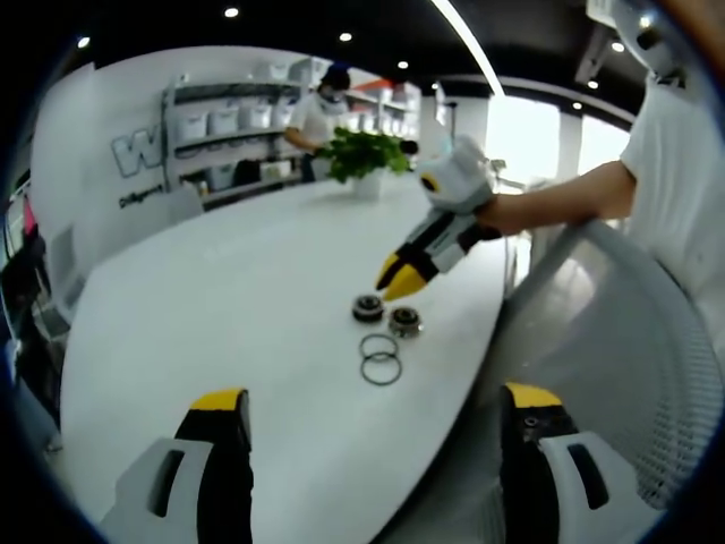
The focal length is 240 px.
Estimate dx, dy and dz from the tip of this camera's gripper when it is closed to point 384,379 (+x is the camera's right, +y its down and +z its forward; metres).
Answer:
(0.011, 0.045, 0.116)

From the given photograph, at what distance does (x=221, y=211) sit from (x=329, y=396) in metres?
1.02

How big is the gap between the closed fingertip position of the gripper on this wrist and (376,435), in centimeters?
10.0

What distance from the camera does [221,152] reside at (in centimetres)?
200.9

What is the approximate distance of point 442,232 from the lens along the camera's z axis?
10.87 inches

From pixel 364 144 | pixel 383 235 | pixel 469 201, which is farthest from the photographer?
pixel 364 144

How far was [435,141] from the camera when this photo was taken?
4502mm

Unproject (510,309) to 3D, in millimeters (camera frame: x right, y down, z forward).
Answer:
(225, 52, 337)

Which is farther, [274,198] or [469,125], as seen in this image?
[469,125]

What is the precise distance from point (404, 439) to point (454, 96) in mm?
5962

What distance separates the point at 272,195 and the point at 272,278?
867mm

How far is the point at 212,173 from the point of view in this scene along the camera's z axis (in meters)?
1.77

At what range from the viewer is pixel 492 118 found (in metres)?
3.77

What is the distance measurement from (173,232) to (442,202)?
3.142 feet

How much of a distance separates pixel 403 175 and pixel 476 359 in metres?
1.67

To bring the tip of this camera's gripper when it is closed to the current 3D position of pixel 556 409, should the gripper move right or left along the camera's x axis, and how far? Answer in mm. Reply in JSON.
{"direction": "right", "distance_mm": 74}

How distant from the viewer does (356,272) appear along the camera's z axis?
0.42 m

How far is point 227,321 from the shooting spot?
0.30 metres

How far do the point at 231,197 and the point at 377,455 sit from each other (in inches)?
110.62

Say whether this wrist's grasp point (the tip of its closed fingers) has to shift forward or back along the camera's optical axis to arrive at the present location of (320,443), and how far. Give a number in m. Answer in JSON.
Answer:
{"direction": "forward", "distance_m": 0.053}

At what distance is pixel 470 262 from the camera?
45.5 centimetres

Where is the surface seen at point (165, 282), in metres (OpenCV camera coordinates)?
(-0.448, 0.011, 0.388)

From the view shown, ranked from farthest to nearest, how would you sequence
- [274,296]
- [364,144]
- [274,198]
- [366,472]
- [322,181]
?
[322,181], [274,198], [364,144], [274,296], [366,472]

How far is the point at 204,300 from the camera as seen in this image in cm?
33.9

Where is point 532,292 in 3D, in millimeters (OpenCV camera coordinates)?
(243, 23, 300)

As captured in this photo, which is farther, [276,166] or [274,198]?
[276,166]
